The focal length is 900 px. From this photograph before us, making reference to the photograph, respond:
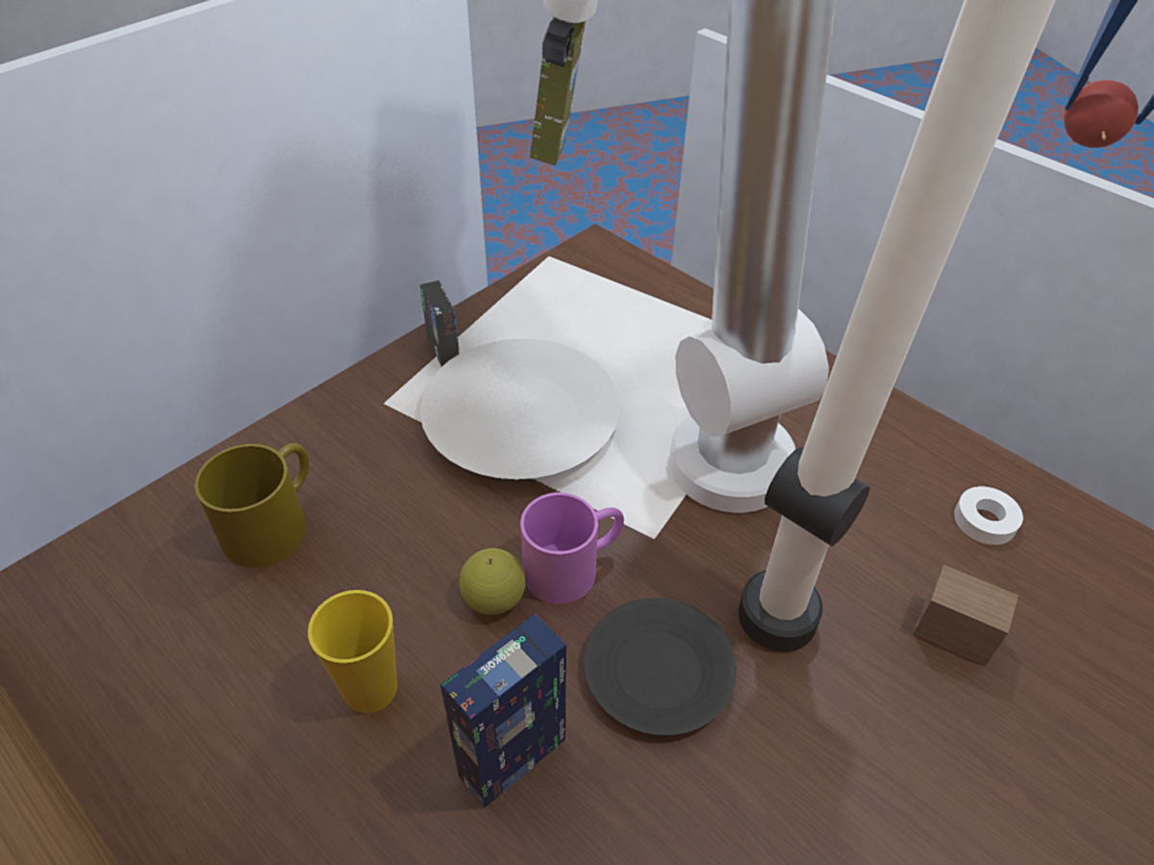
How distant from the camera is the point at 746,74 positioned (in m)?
0.718

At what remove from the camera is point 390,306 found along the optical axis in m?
1.562

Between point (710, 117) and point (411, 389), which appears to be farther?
point (710, 117)

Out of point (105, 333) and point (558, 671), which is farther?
point (105, 333)

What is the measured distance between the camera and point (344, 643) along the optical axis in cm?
82.4

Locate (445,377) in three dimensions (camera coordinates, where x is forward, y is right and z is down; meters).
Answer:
(1.116, -0.162, -0.068)

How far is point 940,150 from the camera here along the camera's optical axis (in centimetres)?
54.7

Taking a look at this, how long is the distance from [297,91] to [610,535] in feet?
2.476

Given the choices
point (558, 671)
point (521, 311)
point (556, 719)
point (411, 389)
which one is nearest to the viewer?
point (558, 671)

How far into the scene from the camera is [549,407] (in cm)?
110.2

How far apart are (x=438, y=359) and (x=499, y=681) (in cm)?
57.8

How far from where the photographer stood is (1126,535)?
984 millimetres

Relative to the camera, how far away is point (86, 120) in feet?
3.406

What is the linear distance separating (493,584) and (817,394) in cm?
38.1

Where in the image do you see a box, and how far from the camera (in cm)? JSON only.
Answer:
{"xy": [507, 708], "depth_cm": 68.7}

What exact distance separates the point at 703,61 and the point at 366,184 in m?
0.545

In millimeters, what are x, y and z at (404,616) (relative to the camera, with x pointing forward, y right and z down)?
(903, -173, 184)

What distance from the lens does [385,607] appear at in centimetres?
78.1
